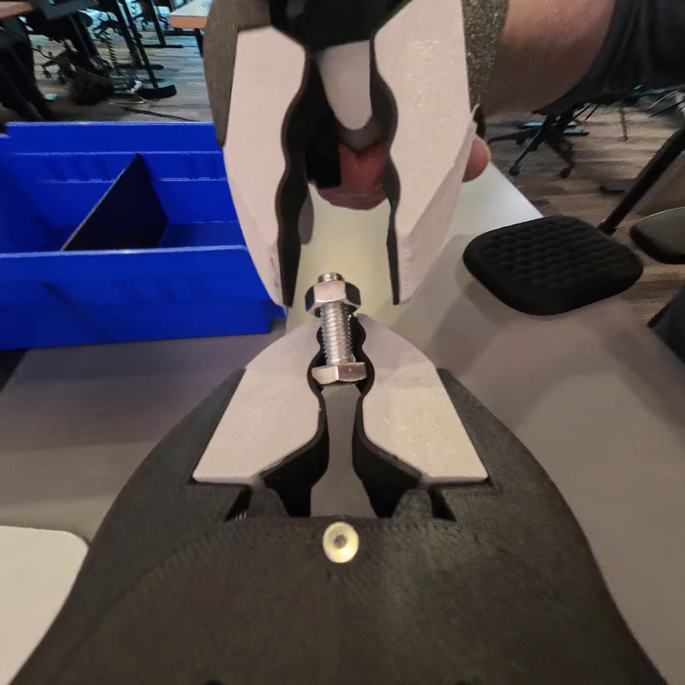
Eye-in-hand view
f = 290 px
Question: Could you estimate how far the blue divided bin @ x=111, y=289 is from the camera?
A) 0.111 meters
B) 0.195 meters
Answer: B) 0.195 meters

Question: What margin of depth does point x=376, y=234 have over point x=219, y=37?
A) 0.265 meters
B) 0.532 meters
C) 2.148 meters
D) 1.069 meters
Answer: A) 0.265 meters

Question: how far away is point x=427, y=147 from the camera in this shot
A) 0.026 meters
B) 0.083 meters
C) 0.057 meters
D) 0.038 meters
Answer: B) 0.083 meters

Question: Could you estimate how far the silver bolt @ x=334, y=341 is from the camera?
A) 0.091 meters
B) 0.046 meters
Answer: A) 0.091 meters

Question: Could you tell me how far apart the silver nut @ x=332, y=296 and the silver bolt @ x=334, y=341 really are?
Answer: 0.014 meters

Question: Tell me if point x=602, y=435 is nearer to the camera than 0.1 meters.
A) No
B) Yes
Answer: A) No

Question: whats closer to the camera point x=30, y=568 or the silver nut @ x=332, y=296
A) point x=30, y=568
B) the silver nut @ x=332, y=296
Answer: B) the silver nut @ x=332, y=296

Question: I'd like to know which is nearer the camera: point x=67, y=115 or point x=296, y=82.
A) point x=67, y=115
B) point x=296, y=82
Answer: B) point x=296, y=82

